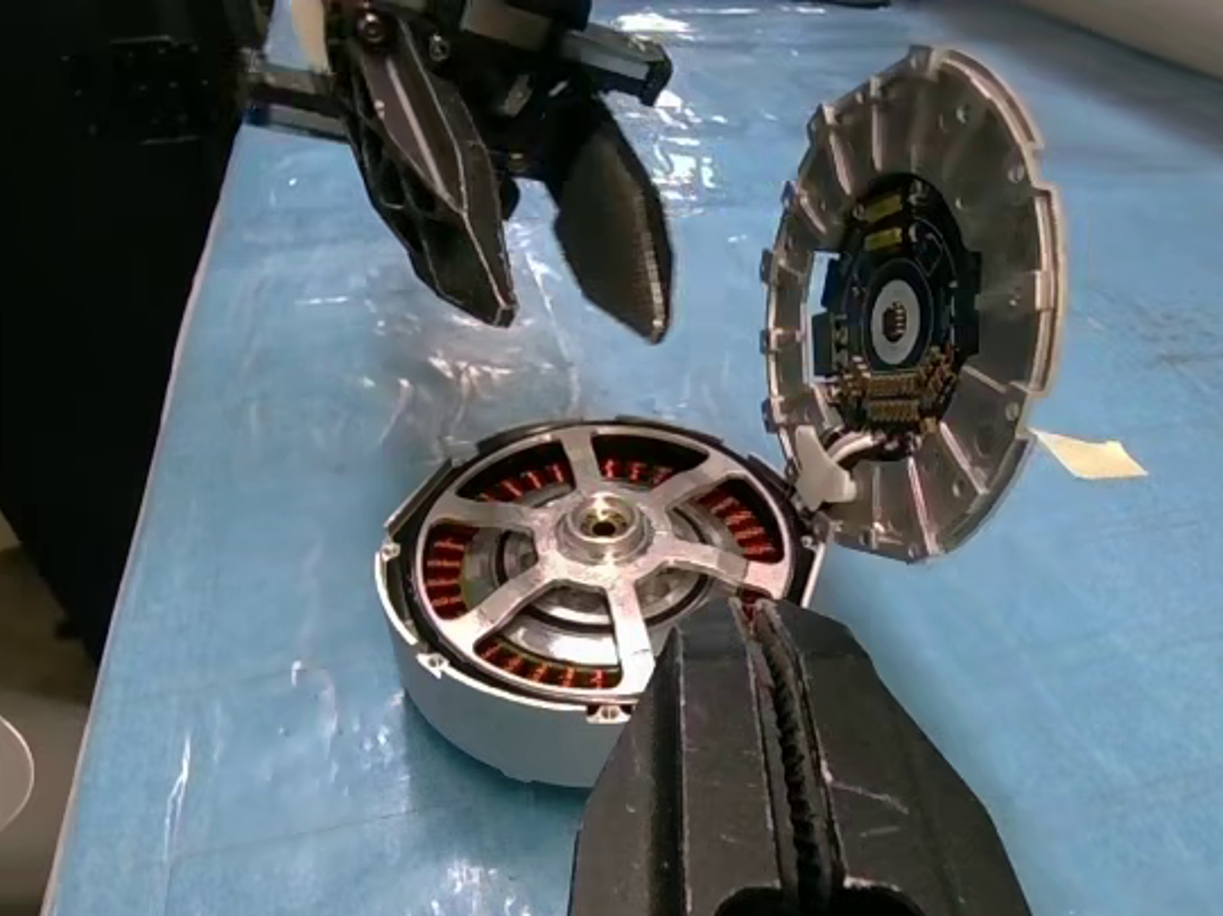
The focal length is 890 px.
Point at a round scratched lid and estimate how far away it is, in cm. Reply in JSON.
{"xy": [916, 258], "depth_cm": 15.8}
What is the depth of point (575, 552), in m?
0.184
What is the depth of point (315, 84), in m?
0.190
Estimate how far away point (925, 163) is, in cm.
15.0
